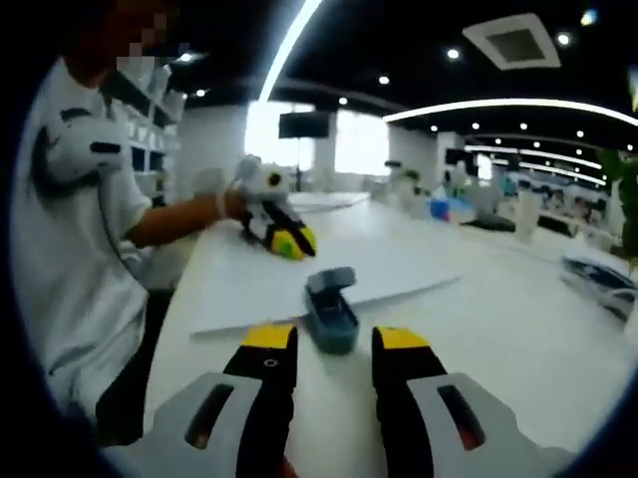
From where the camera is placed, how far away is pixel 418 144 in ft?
16.903

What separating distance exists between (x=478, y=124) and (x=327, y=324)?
6.002 meters

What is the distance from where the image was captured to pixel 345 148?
4.555 meters

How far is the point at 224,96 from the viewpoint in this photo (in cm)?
334.1

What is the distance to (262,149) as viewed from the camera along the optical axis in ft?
12.844

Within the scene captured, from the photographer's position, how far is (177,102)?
88.80 inches

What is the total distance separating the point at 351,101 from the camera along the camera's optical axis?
4.298 m

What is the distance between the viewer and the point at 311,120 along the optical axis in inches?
83.15

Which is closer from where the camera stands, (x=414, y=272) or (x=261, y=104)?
(x=414, y=272)

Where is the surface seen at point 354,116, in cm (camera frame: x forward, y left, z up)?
(447.6, -52.1, 275.1)

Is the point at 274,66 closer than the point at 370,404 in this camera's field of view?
No

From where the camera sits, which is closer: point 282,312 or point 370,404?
point 370,404

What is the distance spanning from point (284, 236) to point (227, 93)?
4.754 meters

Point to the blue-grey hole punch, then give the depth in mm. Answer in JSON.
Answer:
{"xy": [329, 304], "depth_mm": 133}

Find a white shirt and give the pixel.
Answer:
[80, 259]

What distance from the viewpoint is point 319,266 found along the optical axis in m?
0.259

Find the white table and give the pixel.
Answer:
[518,329]

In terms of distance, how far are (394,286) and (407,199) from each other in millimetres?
490

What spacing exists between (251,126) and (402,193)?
4.126 meters

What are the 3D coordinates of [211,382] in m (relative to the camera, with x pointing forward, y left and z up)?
(0.049, 0.041, -0.051)
